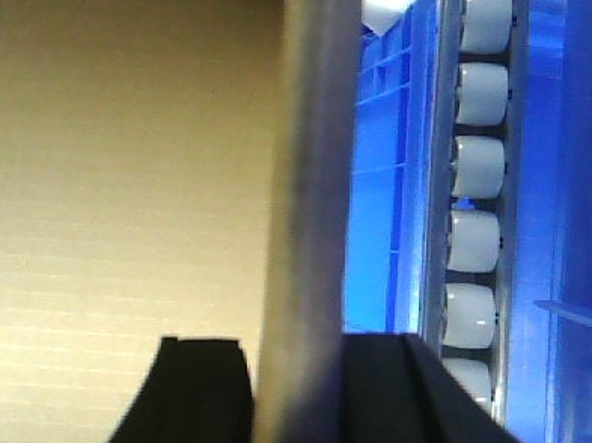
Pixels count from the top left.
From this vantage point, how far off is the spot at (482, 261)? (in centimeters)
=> That's 35.9 centimetres.
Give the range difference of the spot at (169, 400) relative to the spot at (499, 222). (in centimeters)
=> -25.9 centimetres, approximately.
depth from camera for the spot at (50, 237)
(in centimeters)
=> Roughly 31.3 centimetres from the viewpoint.
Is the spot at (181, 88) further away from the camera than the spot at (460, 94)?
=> no
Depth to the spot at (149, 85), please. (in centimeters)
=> The spot at (149, 85) sits about 30.9 centimetres away.
